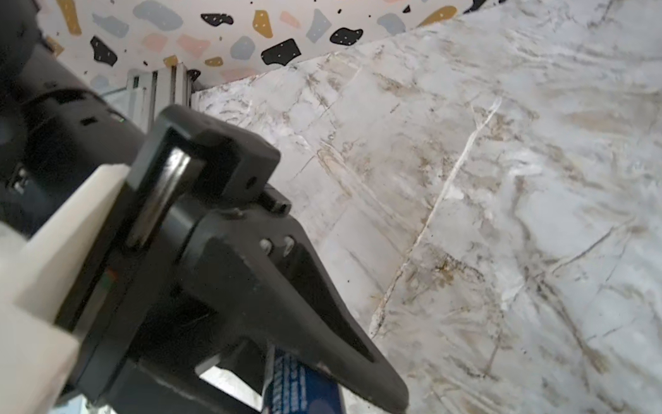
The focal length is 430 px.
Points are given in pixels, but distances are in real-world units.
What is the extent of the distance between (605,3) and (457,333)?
44.5 cm

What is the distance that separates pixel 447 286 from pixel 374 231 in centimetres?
8.6

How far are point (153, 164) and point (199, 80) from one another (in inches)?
23.03

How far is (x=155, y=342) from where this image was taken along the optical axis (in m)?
0.131

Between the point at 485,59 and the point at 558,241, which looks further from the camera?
the point at 485,59

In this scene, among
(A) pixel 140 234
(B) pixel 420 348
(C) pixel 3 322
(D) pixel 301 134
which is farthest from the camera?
(D) pixel 301 134

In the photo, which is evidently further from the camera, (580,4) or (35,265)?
(580,4)

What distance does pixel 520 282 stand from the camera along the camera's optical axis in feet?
1.227

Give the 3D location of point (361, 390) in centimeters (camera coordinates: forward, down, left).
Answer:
(12.6, 5.2, -0.9)

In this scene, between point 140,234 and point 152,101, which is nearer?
point 140,234

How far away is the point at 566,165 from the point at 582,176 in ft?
0.055

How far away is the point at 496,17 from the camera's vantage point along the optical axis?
0.572 meters

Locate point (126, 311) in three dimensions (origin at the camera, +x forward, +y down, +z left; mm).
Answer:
(121, 29, 60)

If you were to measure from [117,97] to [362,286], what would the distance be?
0.462m

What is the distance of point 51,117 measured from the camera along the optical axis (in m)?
0.146

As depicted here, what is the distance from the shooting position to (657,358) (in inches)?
12.85

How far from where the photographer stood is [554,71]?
1.653 feet

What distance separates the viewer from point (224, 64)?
649 millimetres

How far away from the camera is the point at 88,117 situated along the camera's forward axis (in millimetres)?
151

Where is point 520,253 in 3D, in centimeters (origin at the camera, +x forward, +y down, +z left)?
(38.9, 4.1, -16.8)

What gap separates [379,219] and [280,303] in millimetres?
320

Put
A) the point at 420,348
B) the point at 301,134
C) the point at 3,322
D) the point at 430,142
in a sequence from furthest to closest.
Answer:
the point at 301,134 > the point at 430,142 > the point at 420,348 > the point at 3,322

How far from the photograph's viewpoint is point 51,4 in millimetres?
545
